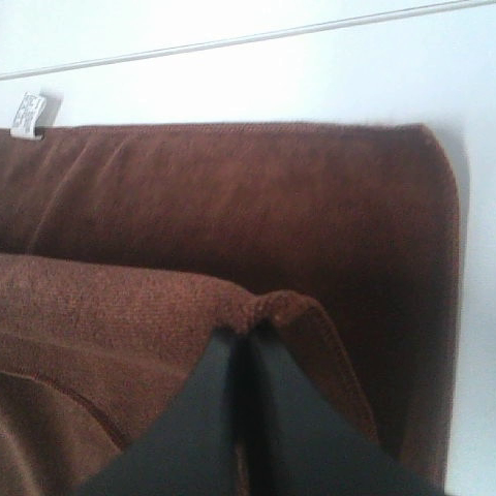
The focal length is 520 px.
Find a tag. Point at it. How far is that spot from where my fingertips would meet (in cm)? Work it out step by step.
Where the fingertips would meet: pixel (238, 364), depth ≈ 12.0 cm
Tag: pixel (28, 115), depth ≈ 32.7 cm
Forward = object depth − fingertip depth = 32.7 − 12.0 = 20.7 cm
Right of the fingertips ≈ -13.2 cm
Down from the fingertips ≈ -10.3 cm
Total distance = √(forward² + right² + down²) = √(20.7² + (-13.2)² + (-10.3)²) = 26.6 cm
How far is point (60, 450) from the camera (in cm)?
25.8
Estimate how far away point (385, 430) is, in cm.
19.5
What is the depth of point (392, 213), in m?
0.204
